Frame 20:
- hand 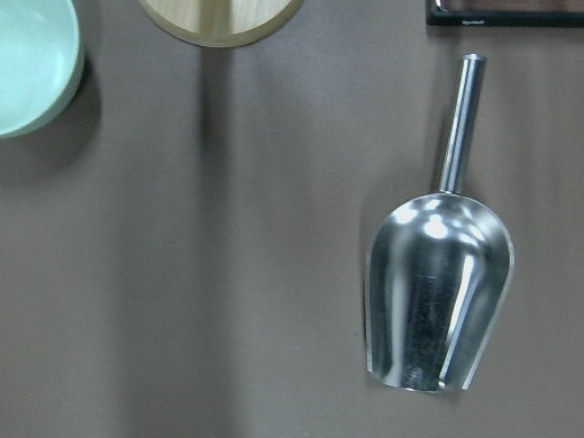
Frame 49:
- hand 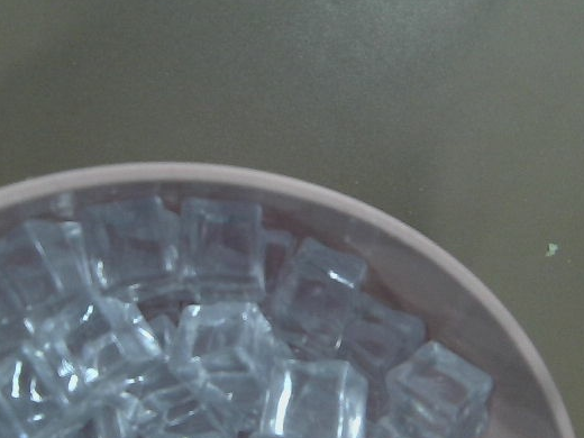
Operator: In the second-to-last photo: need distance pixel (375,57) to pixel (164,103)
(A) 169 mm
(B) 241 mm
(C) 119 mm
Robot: A
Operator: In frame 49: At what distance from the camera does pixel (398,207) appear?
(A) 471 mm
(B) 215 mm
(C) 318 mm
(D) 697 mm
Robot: B
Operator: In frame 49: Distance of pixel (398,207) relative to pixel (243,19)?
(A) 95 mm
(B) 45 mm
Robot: A
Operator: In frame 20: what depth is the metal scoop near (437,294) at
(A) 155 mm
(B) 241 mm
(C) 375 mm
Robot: C
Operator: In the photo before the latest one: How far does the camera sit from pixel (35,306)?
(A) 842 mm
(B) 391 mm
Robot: B
